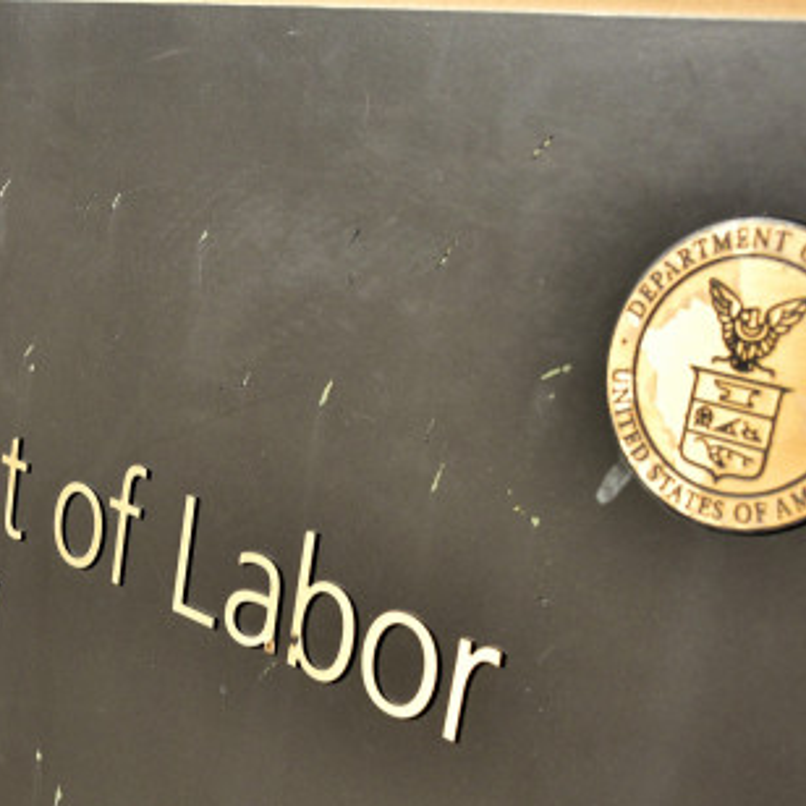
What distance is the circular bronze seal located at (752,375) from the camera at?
I'd say 50.2 inches.
